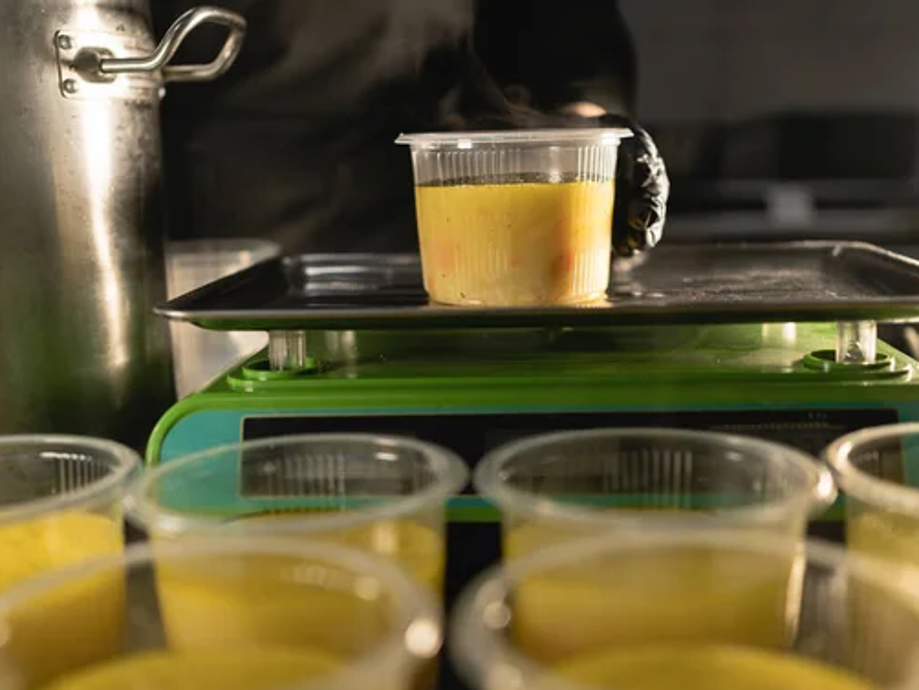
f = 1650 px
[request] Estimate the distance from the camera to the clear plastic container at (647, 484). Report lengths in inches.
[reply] 23.0 inches
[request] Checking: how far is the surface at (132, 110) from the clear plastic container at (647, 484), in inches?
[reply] 11.5 inches
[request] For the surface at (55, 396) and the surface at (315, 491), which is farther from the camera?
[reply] the surface at (55, 396)
